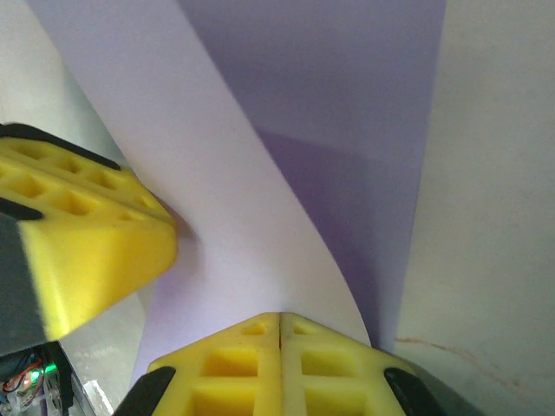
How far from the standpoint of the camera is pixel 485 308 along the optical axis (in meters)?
0.059

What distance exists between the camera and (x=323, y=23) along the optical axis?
0.072 metres

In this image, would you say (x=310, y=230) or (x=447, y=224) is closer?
(x=447, y=224)

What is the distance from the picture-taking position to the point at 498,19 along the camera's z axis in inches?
2.01

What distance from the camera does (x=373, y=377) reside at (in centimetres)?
6.1

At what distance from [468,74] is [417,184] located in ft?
0.066

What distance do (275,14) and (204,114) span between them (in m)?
0.034

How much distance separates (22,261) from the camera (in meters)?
0.079

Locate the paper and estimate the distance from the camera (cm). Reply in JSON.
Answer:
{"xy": [259, 217], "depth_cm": 9.2}

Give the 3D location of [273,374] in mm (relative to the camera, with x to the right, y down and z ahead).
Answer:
(0, 30, 62)

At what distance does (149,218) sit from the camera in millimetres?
102

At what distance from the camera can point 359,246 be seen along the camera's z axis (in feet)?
0.245

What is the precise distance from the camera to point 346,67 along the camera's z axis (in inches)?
2.76

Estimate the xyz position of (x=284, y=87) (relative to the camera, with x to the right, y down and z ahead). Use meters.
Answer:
(0.002, -0.029, 0.082)

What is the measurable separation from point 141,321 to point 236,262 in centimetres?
10.1

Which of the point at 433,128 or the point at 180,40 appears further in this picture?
the point at 180,40

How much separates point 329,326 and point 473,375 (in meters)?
0.031

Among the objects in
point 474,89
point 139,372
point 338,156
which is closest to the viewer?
point 474,89
